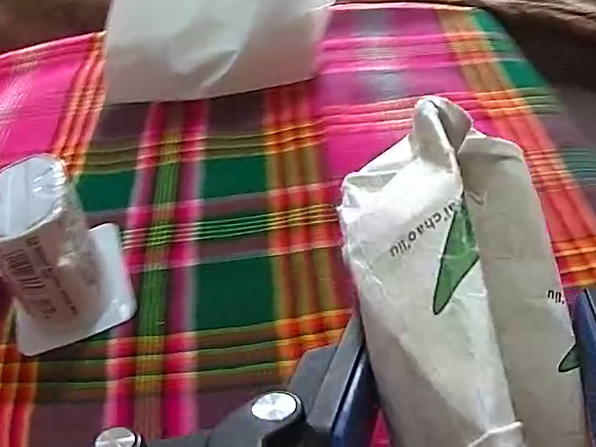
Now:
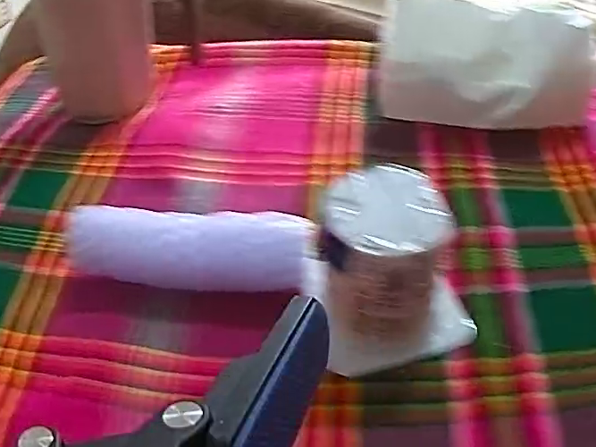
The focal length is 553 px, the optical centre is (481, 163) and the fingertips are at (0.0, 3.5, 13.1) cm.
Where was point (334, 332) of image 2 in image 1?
[19, 316]
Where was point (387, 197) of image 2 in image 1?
[23, 186]
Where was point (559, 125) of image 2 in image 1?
[286, 83]
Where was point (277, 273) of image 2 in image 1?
out of view
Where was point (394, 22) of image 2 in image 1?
[117, 6]
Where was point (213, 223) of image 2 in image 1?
out of view
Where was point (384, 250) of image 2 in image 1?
[1, 237]
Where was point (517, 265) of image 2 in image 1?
[195, 239]
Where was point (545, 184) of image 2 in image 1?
[253, 149]
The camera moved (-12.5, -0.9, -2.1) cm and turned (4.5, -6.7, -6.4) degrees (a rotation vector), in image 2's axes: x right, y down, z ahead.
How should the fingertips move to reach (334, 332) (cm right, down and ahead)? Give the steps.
In image 1: (19, 316)
Lens distortion: too large to triangulate
Estimated depth ≈ 20.6 cm
Right of the camera ≈ -5.8 cm
Down from the camera ≈ 6.7 cm
From the fingertips = (right, down, depth) - fingertips = (-5.8, 6.7, 20.6) - (0.0, 3.5, 13.1) = (-5.8, 3.2, 7.5) cm
Between the fingers? no
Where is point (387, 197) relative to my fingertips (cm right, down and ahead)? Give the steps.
In image 1: (23, 186)
Lens distortion: too large to triangulate
Estimated depth ≈ 19.9 cm
Right of the camera = (x - centre x) × depth / focal length = (387 - 481) × 19.9 / 553 = -3.4 cm
Down from the camera = (y - centre y) × depth / focal length = (197 - 163) × 19.9 / 553 = 1.2 cm
From the fingertips = (right, down, depth) - fingertips = (-3.4, 1.2, 19.9) - (0.0, 3.5, 13.1) = (-3.4, -2.3, 6.8) cm
Between the fingers? no
